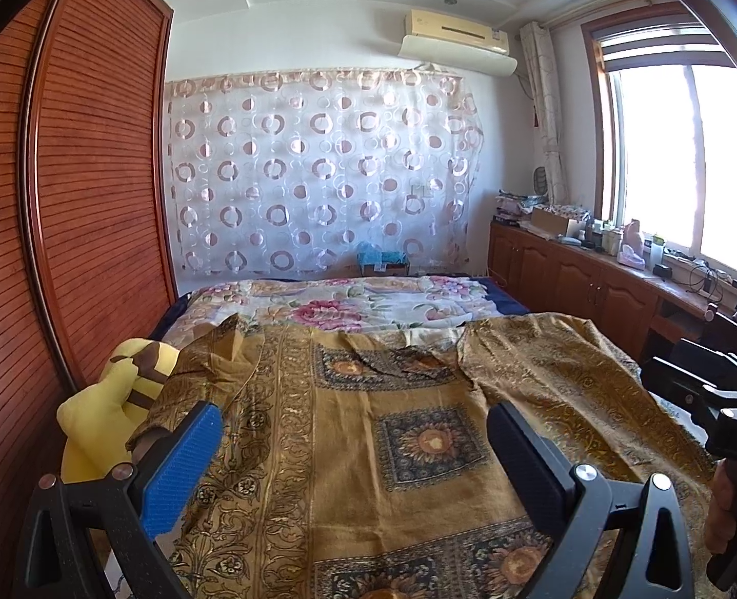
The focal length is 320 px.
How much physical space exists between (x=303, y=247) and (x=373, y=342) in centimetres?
170.3

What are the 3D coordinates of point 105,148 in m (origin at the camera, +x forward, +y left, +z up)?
(0.601, 0.746, 0.455)

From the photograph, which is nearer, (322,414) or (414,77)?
(322,414)

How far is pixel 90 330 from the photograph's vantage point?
580 millimetres

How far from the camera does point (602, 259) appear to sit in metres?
1.28

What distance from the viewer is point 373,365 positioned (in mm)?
392

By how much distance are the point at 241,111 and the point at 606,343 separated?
2152 mm

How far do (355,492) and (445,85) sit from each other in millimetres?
2343

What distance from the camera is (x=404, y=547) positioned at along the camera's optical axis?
0.17m

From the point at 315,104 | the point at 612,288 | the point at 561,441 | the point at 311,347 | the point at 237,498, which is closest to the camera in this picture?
the point at 237,498

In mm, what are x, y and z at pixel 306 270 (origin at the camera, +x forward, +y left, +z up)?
(2093, 413, 196)

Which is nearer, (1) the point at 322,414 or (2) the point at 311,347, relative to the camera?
(1) the point at 322,414

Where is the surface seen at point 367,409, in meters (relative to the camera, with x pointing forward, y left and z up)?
(0.317, 0.000, -0.114)

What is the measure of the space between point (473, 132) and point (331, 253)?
1334 millimetres

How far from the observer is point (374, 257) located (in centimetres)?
203.8

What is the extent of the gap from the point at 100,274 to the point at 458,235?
209.9cm

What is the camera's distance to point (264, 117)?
1705mm

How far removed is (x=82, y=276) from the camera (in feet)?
1.82

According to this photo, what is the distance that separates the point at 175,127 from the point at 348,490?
2287mm

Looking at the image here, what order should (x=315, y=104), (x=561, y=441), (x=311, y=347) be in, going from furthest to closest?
1. (x=315, y=104)
2. (x=311, y=347)
3. (x=561, y=441)

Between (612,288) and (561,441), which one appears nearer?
(561,441)

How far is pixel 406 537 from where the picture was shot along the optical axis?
17.6 centimetres

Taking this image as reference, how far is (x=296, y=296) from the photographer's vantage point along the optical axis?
128.2 cm
